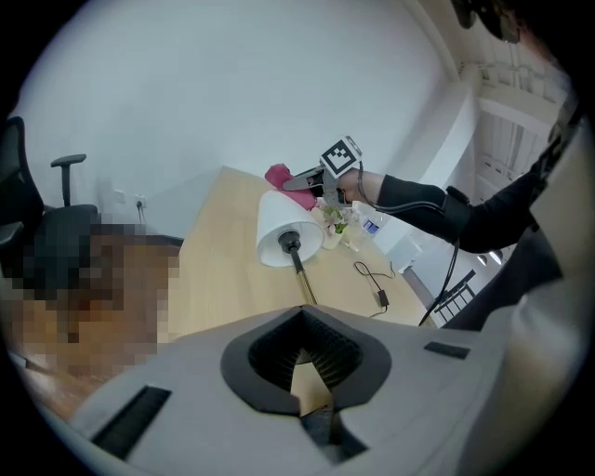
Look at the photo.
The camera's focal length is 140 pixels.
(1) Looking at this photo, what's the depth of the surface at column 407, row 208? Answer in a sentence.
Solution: Along the camera's viewing axis, the surface at column 407, row 208 is 0.236 m out.
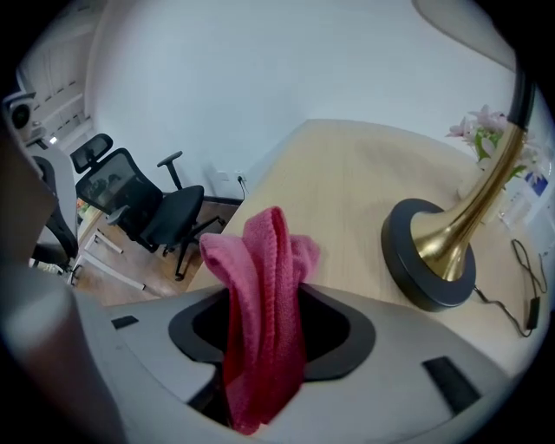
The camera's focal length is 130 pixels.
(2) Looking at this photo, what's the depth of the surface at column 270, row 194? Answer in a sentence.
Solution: Along the camera's viewing axis, the surface at column 270, row 194 is 0.197 m out.
